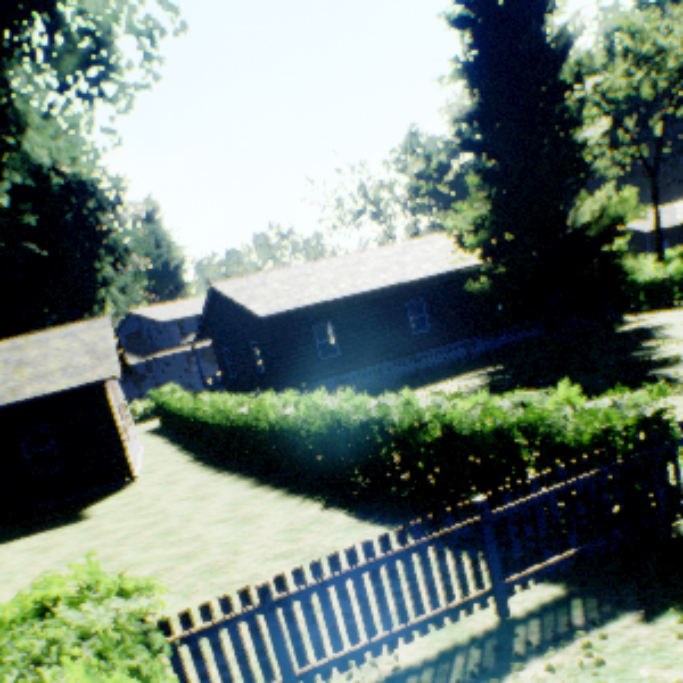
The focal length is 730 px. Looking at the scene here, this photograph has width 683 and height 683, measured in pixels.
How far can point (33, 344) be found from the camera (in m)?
27.3

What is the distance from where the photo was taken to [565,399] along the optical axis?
1019cm

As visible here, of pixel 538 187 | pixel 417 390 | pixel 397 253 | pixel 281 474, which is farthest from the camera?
pixel 397 253

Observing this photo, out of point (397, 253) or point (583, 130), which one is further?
point (397, 253)

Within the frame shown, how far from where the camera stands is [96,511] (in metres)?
20.7

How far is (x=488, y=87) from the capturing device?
108ft

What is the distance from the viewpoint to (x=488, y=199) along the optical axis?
34146 mm

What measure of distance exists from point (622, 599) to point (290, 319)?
27170 millimetres

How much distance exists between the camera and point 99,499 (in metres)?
22.7

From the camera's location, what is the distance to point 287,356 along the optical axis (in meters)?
33.6

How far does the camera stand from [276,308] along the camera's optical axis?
32.7 meters

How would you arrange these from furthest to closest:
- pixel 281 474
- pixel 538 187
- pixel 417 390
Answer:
pixel 538 187 > pixel 417 390 > pixel 281 474

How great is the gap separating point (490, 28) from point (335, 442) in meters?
24.7

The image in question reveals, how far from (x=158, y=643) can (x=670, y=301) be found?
38830mm

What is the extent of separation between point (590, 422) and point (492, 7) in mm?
29384

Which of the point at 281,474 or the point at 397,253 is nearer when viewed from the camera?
the point at 281,474

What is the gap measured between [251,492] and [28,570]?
5403 millimetres

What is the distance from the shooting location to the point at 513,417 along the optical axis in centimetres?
1036

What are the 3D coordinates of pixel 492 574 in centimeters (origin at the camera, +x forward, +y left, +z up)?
(754, -164, -254)

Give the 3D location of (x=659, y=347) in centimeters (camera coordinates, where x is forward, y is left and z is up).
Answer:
(2529, -1084, -37)

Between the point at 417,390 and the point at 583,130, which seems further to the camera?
the point at 583,130

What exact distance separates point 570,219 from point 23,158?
24803mm

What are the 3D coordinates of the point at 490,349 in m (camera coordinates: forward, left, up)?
(41.20, -8.28, -0.74)
